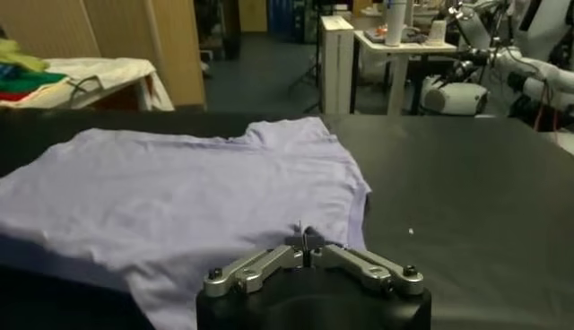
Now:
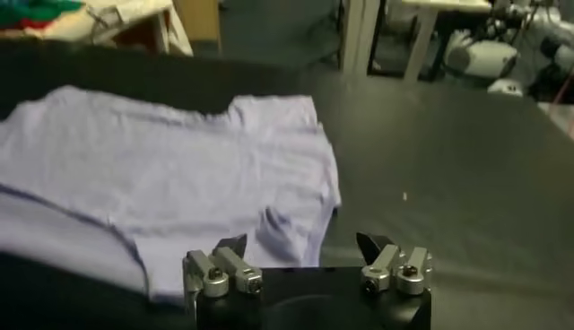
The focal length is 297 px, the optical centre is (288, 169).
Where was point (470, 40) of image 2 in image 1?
[442, 83]
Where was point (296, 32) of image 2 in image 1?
[278, 91]
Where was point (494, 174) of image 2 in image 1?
[502, 196]
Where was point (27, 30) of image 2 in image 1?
[1, 102]
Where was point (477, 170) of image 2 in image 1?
[483, 194]
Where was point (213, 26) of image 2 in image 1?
[198, 92]
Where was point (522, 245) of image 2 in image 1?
[560, 273]
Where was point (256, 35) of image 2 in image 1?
[239, 97]
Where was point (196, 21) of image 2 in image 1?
[181, 88]
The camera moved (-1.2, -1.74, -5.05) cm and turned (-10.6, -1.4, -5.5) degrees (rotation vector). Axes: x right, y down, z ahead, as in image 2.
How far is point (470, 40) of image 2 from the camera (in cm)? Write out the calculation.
In image 1: (442, 83)
Lens distortion: small
Corrected for the turn = (442, 83) rotated by (10.6, 1.4, 5.5) degrees = (474, 35)
Parallax in y = 35 − 40 = -5 px, too small to triangulate
Depth by eye ≈ 236.4 cm
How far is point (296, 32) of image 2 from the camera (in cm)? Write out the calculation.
In image 1: (278, 91)
Lens distortion: small
Corrected for the turn = (278, 91) rotated by (10.6, 1.4, 5.5) degrees = (296, 28)
Parallax in y = 28 − 32 = -4 px, too small to triangulate
Depth by eye ≈ 342.6 cm
